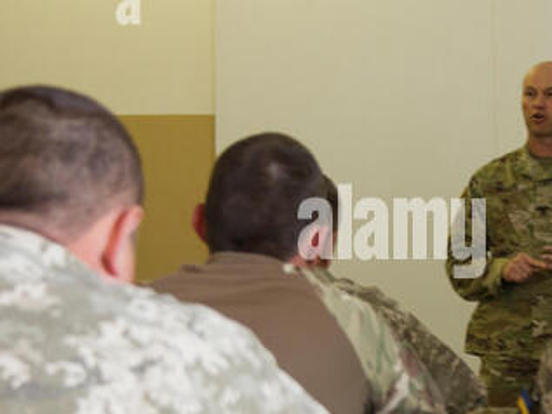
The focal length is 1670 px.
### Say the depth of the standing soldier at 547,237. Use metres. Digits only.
4.39

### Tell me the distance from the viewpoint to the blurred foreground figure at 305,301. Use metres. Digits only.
2.79

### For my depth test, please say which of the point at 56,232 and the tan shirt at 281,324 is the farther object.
tan shirt at 281,324

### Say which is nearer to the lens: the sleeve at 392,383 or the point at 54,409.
point at 54,409

